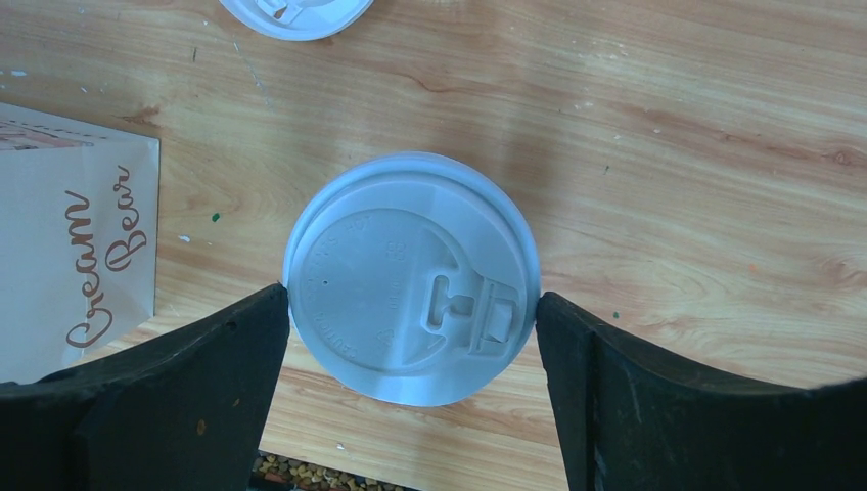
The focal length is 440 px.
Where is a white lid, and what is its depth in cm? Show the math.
Pixel: (410, 263)
Edges: (328, 184), (497, 373)
Size in pixels = √((497 − 328)² + (373 − 184)²) = 254 px
True size ≈ 8.0 cm
Depth = focal length × true size ÷ size in pixels = 440 × 8.0 ÷ 254 = 13.9 cm
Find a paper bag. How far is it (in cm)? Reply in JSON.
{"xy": [80, 168], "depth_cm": 19.6}
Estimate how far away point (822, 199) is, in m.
0.219
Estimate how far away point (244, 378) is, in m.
0.114
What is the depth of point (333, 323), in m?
0.139
